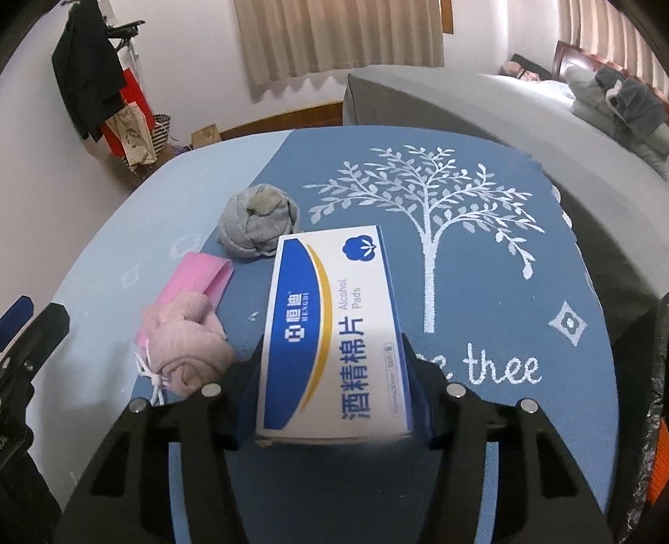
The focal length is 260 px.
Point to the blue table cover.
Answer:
(490, 477)

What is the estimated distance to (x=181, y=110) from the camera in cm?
143.4

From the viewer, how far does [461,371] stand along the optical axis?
110 mm

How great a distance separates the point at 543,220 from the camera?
17.0cm

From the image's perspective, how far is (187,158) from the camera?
36.2 centimetres

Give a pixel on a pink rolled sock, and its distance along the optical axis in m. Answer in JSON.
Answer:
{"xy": [188, 342], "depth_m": 0.100}

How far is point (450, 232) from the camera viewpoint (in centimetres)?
17.0

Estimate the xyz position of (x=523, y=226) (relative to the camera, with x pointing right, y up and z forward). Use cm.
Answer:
(15.0, 3.7, 16.6)

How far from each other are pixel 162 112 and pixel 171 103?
9.8 cm

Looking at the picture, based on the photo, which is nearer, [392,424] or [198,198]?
[392,424]

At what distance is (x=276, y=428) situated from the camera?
3.00 inches

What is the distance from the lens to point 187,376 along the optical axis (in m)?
0.09

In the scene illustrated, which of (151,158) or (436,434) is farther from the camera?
(151,158)

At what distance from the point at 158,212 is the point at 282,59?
5.798 feet

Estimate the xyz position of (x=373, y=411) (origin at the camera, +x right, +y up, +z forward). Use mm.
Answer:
(13, -46, 77)

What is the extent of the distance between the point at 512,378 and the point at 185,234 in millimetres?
268

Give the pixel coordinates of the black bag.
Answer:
[658, 381]

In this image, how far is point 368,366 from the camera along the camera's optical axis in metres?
0.09

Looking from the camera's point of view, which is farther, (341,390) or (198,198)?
(198,198)

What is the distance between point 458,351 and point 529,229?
0.416ft
